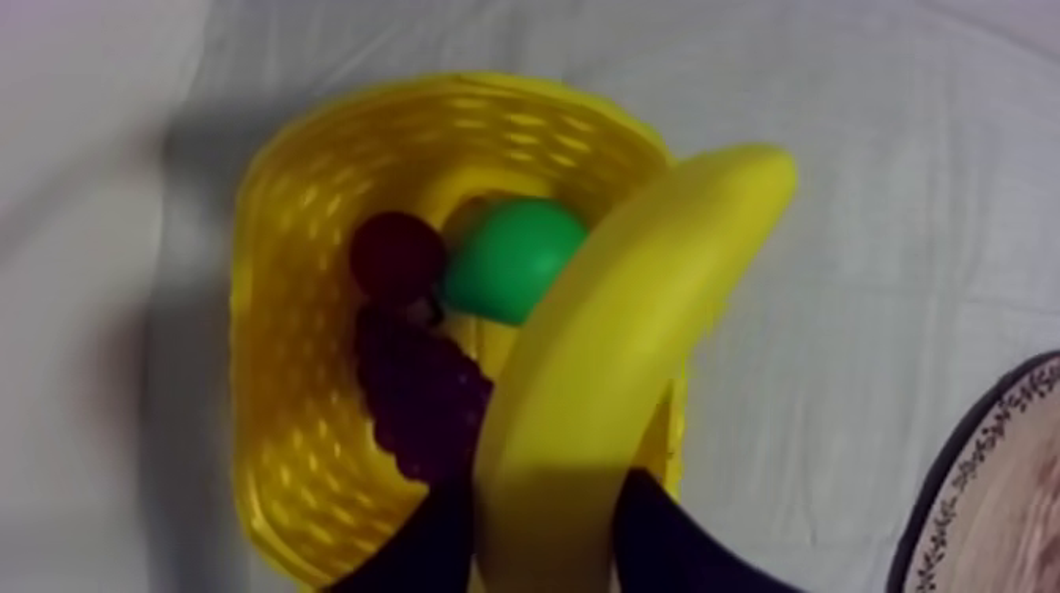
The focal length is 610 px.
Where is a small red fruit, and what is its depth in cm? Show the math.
Location: (396, 253)
Endpoints: (349, 259), (447, 259)
Apparent span = 447 - 349 = 98 px
True span ≈ 5.2 cm
Depth = focal length · true span / apparent span = 610 · 5.2 / 98 = 32.4 cm
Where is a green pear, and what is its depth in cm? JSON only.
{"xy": [519, 259], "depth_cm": 28.8}
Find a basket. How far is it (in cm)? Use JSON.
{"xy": [300, 237], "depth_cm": 28.0}
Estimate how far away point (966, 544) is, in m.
0.345
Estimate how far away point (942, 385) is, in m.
0.348
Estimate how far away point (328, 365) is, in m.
0.304
